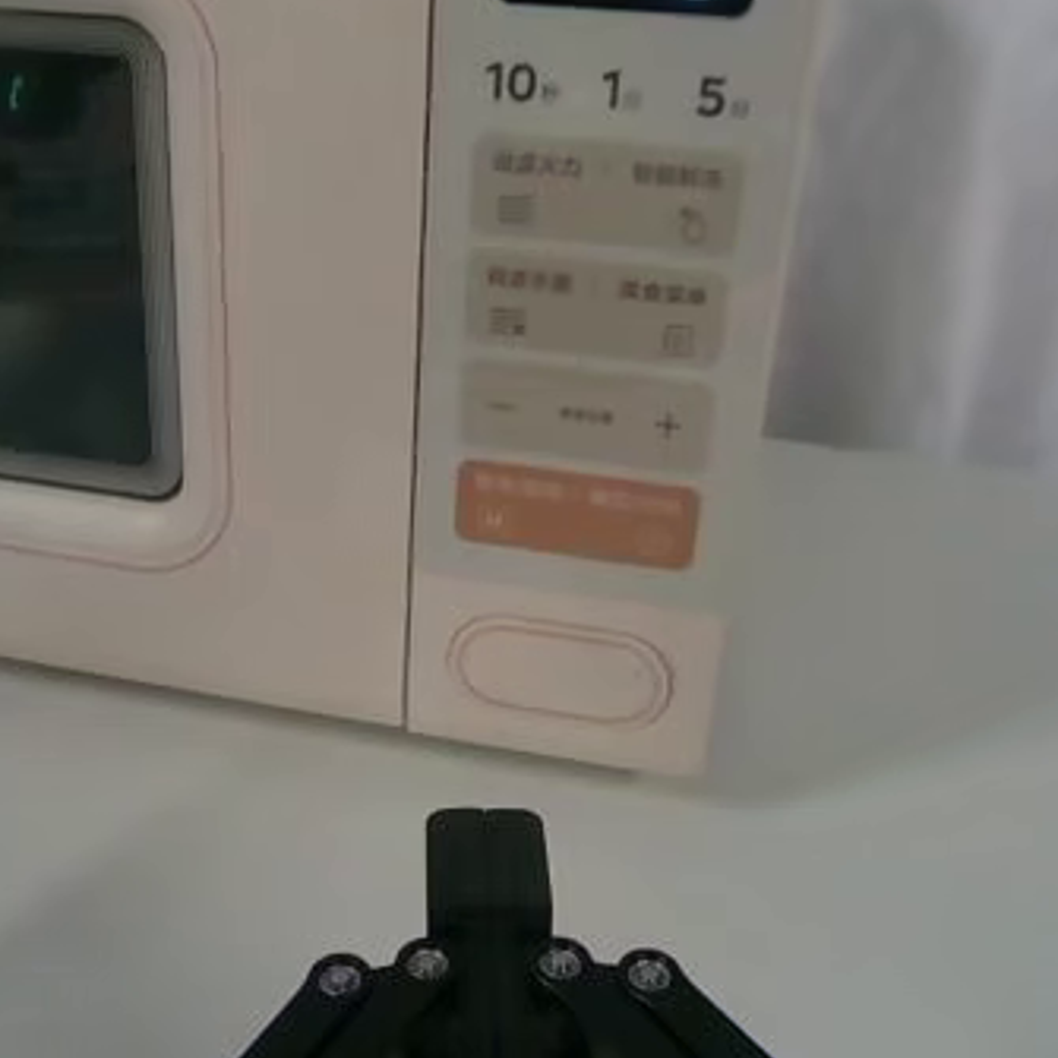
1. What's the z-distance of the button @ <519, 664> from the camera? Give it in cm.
32.4 cm
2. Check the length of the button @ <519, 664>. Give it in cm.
5.8 cm
